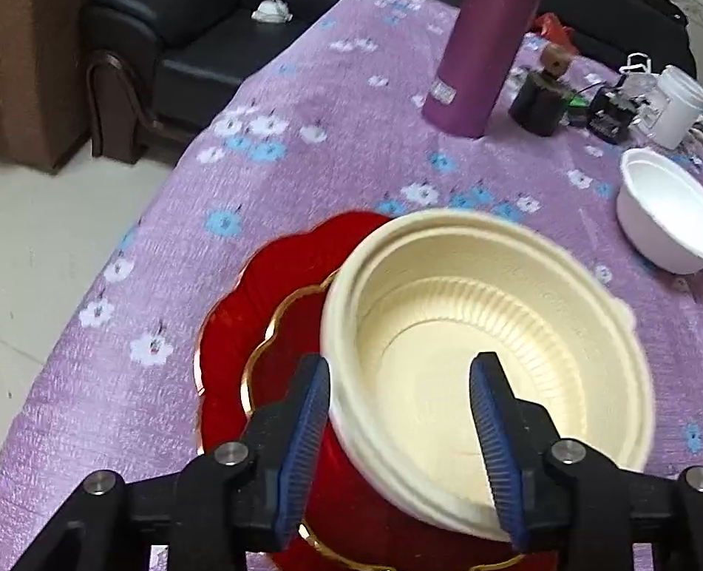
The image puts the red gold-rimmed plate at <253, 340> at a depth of 19.9 centimetres.
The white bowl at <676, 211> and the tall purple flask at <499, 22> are 27.6 centimetres apart.
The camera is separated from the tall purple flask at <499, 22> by 31.6 centimetres.
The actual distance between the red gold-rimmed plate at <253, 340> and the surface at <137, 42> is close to 117.8 centimetres.
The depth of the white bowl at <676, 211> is 38.7 centimetres.
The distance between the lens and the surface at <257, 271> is 20.8 centimetres.
